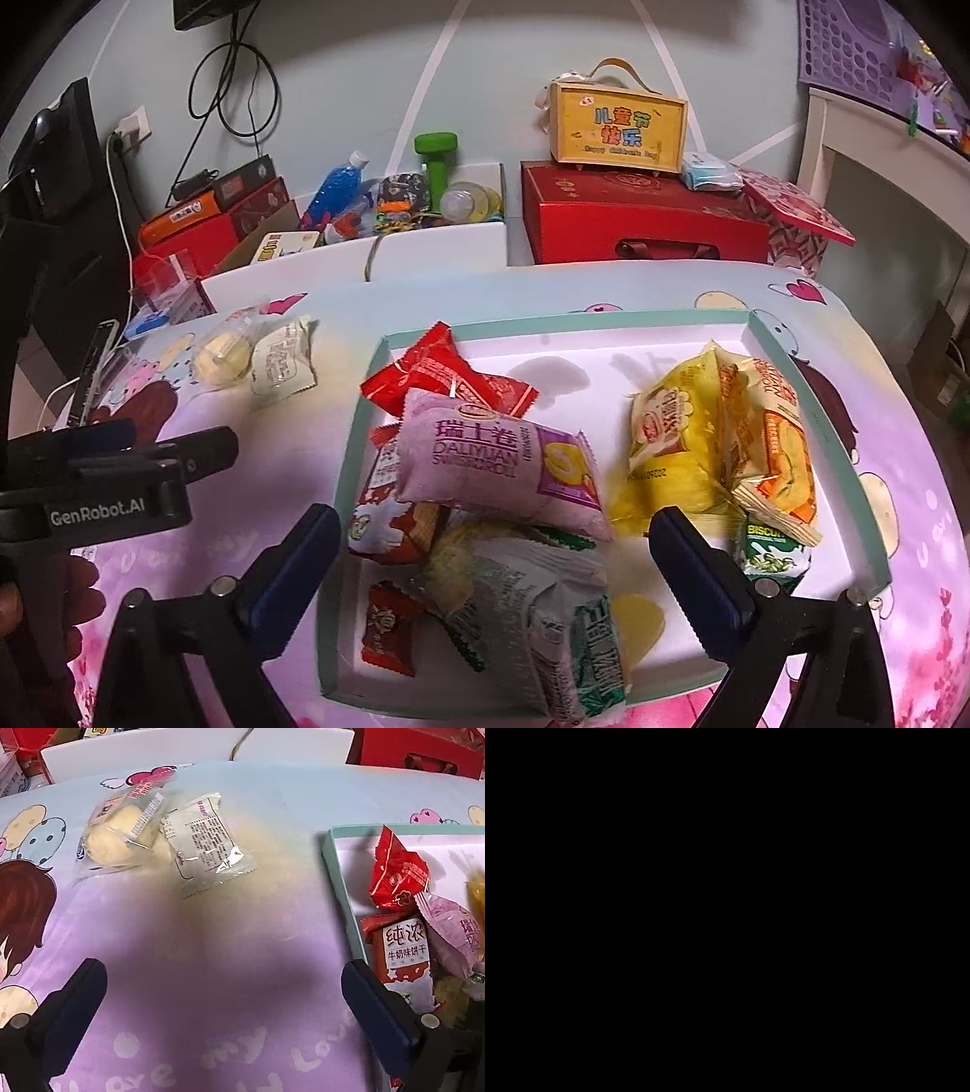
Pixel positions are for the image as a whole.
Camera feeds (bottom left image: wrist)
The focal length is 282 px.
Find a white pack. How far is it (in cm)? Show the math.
Position in the image: (207, 846)
Edge pixels: (174, 859), (229, 832)
Span in the image = sqrt((229 - 174)^2 + (859 - 832)^2) = 61 px
Physical span ≈ 4.9 cm
Distance from the camera = focal length * physical span / span in the image = 282 * 4.9 / 61 = 22.7 cm
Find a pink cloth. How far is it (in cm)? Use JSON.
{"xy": [177, 1024], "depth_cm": 16.3}
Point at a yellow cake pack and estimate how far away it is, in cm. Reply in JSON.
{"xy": [120, 837], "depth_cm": 19.9}
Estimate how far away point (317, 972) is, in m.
0.182
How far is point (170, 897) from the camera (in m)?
0.214
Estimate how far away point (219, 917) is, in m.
0.205
